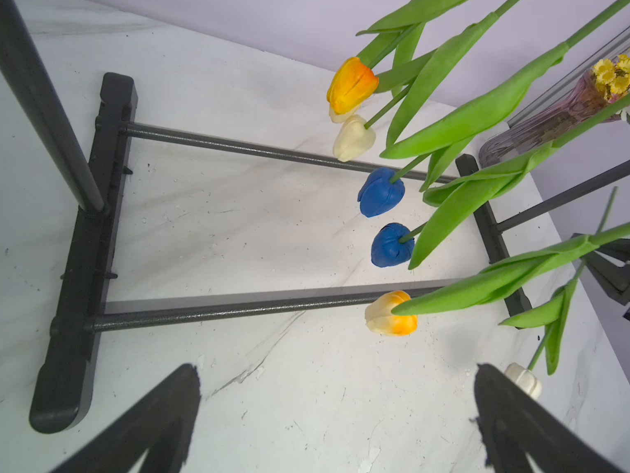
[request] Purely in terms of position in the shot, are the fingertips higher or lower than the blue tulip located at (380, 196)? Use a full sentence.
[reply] The fingertips are lower in the shot.
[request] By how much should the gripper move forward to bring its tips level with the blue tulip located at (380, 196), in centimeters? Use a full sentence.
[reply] Along the gripper's pointing direction, the blue tulip located at (380, 196) lies ahead of the fingertips by 16.5 centimeters.
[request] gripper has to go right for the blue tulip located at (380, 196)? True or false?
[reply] true
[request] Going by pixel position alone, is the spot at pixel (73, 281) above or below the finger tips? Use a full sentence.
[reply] In the photo, the spot at pixel (73, 281) is above the finger tips.
